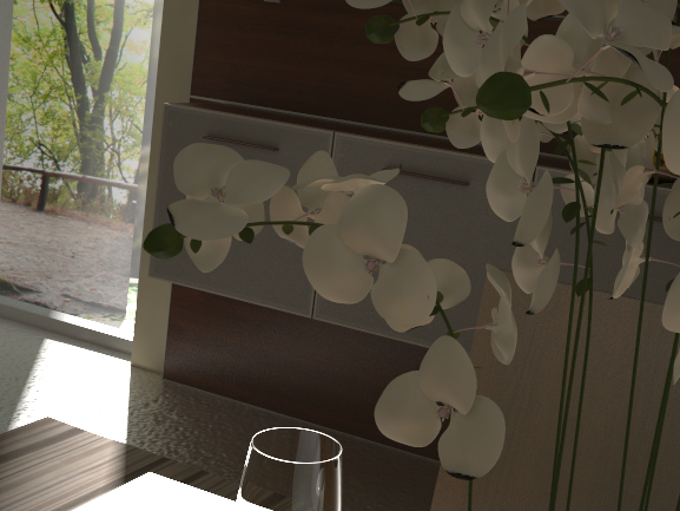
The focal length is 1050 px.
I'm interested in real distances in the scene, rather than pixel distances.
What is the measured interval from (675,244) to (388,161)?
83cm

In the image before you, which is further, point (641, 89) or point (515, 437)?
point (515, 437)

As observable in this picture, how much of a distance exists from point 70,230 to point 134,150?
46 cm

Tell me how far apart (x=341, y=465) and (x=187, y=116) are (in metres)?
2.68

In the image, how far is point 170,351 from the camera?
3855mm

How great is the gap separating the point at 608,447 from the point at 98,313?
314 cm

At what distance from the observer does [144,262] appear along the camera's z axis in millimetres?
3910

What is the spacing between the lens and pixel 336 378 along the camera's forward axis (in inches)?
140

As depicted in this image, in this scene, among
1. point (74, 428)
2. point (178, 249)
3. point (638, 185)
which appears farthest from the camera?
point (74, 428)

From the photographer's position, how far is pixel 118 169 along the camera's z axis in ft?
13.3

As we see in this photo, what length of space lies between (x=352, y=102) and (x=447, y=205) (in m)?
0.65

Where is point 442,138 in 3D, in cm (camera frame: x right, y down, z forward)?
(32, -37, 326)

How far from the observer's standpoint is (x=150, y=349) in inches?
155

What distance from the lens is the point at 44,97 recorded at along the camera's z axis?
4.19 metres

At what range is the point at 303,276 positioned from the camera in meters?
3.16

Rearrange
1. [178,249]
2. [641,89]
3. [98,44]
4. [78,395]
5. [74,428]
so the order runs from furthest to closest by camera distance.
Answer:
[98,44] → [78,395] → [74,428] → [178,249] → [641,89]

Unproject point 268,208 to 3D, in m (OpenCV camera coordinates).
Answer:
(-0.22, -0.14, 3.19)

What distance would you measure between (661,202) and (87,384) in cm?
212

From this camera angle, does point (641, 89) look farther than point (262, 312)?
No

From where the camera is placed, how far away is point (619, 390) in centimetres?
134

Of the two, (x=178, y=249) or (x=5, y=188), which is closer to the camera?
(x=178, y=249)

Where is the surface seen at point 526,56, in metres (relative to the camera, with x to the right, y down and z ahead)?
(0.05, -0.06, 0.30)

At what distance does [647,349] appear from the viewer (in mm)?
1333
